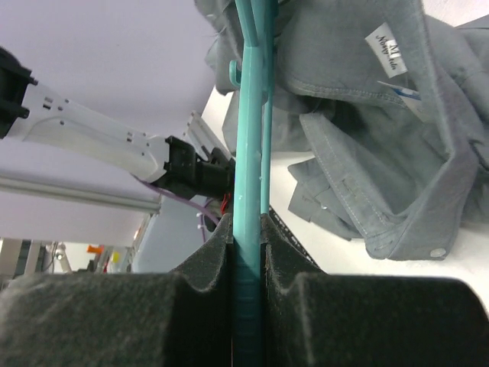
Operator: From where this photo was taken, how far away is the white label @ [380, 41]?
Robot: 17.8 centimeters
Operator: Quick check: how far is the white label @ [380, 41] from the grey cloth @ [405, 176]?
Robot: 15.4 centimeters
Operator: What's the end-to-end length of the white label @ [380, 41]?
Robot: 3.3 centimeters
